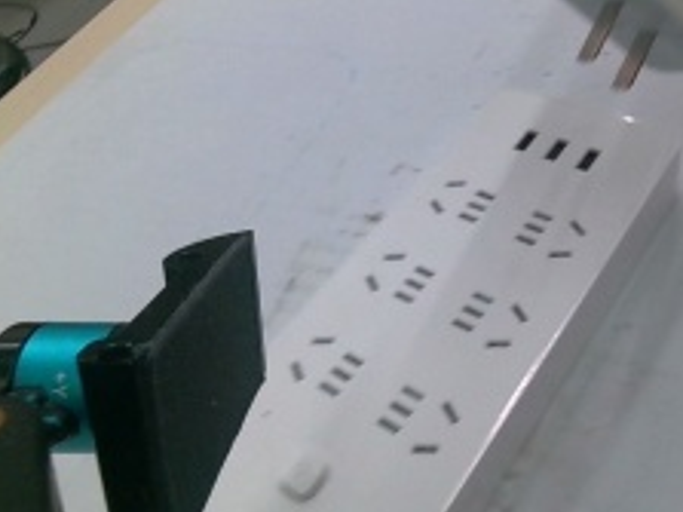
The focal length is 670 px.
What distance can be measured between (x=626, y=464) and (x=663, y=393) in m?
0.029

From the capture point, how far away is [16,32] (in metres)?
2.207

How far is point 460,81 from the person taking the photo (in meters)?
0.357

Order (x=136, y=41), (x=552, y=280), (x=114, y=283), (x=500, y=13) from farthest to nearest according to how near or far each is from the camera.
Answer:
(x=136, y=41) > (x=500, y=13) > (x=114, y=283) > (x=552, y=280)

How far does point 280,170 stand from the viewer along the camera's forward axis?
34.9cm

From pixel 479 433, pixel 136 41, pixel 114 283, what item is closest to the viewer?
pixel 479 433

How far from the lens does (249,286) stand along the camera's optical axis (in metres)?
0.109

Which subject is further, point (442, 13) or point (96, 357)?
point (442, 13)

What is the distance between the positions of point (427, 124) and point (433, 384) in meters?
0.171

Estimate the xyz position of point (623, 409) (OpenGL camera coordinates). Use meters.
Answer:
(0.097, -0.053, -0.217)

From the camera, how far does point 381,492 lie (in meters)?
0.194

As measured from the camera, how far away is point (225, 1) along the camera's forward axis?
48.8 centimetres

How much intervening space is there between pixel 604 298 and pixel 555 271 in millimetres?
24

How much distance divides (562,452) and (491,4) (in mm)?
286

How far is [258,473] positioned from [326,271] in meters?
0.107

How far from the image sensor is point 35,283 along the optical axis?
34.3 centimetres

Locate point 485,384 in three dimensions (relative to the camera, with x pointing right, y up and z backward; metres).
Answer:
(0.046, -0.041, -0.206)

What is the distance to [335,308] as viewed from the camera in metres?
0.243

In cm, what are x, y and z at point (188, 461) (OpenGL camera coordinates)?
(-1.8, -2.5, -8.3)

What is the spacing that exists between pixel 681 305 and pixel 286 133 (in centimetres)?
22.2

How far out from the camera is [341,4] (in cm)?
44.3

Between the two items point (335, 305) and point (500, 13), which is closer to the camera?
point (335, 305)
